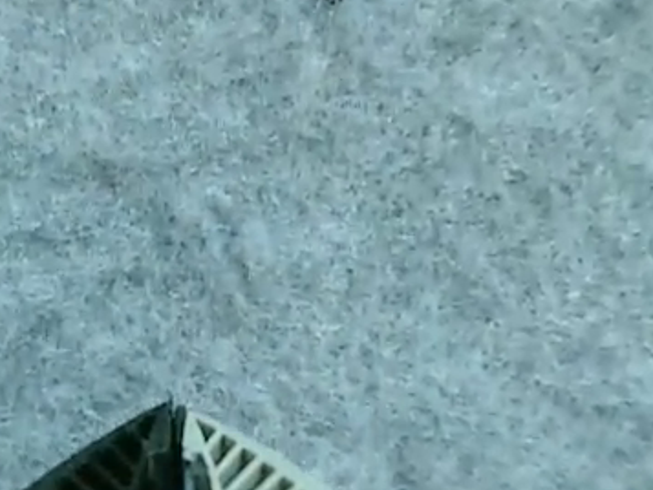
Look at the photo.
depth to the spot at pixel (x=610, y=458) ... 13.2 centimetres.
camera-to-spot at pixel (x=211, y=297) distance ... 13.6 centimetres.
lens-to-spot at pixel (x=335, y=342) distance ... 13.7 centimetres.
